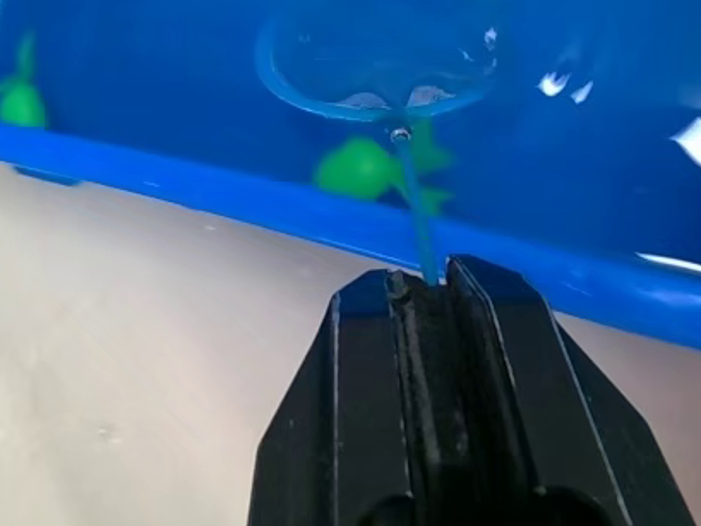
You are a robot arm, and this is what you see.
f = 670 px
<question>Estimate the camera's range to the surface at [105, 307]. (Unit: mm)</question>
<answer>254 mm</answer>
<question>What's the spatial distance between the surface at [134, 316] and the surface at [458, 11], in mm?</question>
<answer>154 mm</answer>
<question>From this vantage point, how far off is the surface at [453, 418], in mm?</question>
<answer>65 mm</answer>
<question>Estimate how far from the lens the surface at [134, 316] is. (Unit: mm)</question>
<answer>246 mm</answer>
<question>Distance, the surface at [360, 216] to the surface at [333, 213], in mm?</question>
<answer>6 mm</answer>
